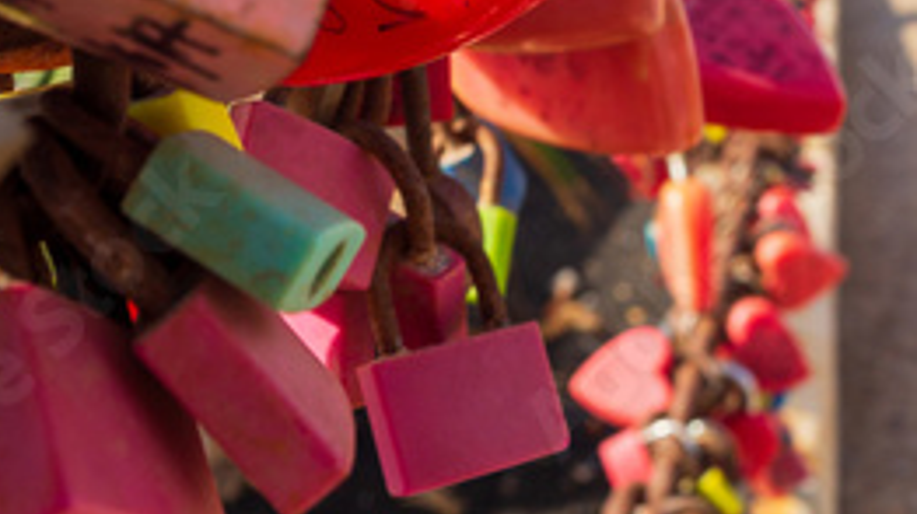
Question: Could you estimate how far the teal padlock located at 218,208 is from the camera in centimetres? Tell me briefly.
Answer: The teal padlock located at 218,208 sits 16 centimetres from the camera.

